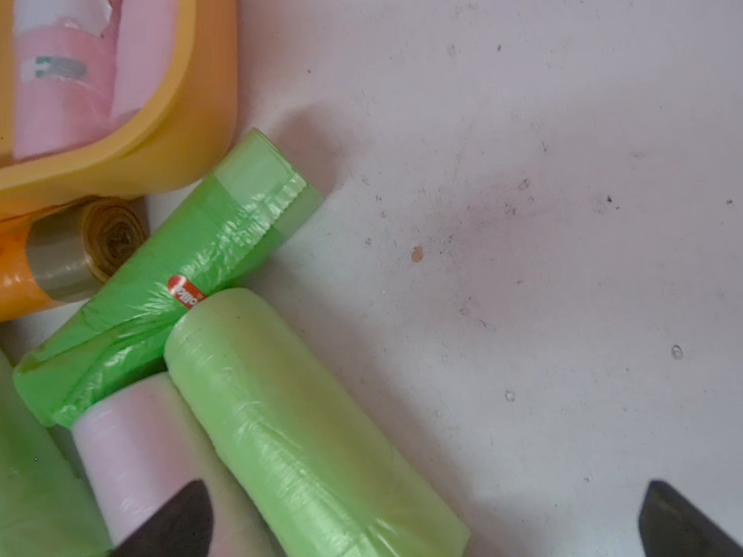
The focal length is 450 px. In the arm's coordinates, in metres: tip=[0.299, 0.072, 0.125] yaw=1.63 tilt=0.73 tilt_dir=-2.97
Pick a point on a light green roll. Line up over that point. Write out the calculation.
Light green roll: at (373, 537)
Where the gripper would land: (452, 439)
Error right in the image ≈ -0.027 m
Error up in the image ≈ -0.026 m
Image right, in the arm's axes = (cos(yaw), sin(yaw)) = (cos(1.63), sin(1.63)) = (-0.059, 0.998)
Image up, in the arm's axes = (-sin(yaw), cos(yaw)) = (-0.998, -0.059)
Move = error right × image right + error up × image up = -0.027 × (-0.059, 0.998) + (-0.026) × (-0.998, -0.059) = (0.028, -0.025) m
Target = tip + move = (0.299, 0.072) + (0.028, -0.025) = (0.327, 0.047) m
Length of the move = √(0.028² + (-0.025)²) = 0.038 m
Lined up already (within 0.02 m)? 0.038 ≥ 0.02, so no
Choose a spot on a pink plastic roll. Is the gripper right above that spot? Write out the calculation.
Pink plastic roll: at (145, 447)
Where the gripper would land: (452, 439)
Error right in the image ≈ -0.121 m
Error up in the image ≈ -0.001 m
Image right, in the arm's axes = (cos(yaw), sin(yaw)) = (cos(1.63), sin(1.63)) = (-0.059, 0.998)
Image up, in the arm's axes = (-sin(yaw), cos(yaw)) = (-0.998, -0.059)
Move = error right × image right + error up × image up = -0.121 × (-0.059, 0.998) + (-0.001) × (-0.998, -0.059) = (0.008, -0.121) m
Target = tip + move = (0.299, 0.072) + (0.008, -0.121) = (0.307, -0.049) m
Length of the move = √(0.008² + (-0.121)²) = 0.121 m
Lined up (within 0.02 m)? 0.121 ≥ 0.02, so no
